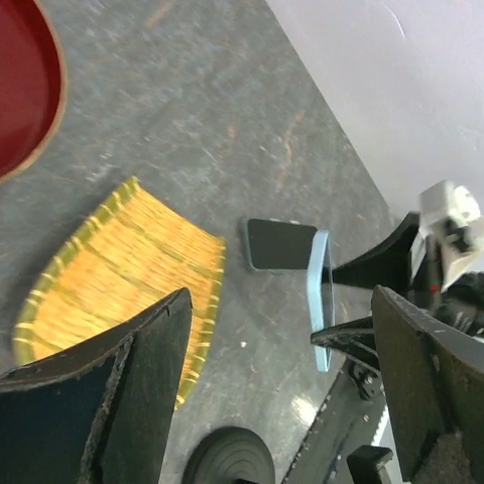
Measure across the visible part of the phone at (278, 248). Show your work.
Physical span: about 7.4 cm
Edge pixels: (277, 271), (280, 220)
Apparent span = sqrt((280 - 277)^2 + (271 - 220)^2) = 51 px
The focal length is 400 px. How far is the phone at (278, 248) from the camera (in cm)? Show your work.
Depth = focal length * physical span / apparent span = 400 * 7.4 / 51 = 58.0 cm
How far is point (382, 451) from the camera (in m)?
0.321
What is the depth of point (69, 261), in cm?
33.7
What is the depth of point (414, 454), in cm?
9.9
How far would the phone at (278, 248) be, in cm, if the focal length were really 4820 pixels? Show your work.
Depth = focal length * physical span / apparent span = 4820 * 7.4 / 51 = 699.4 cm
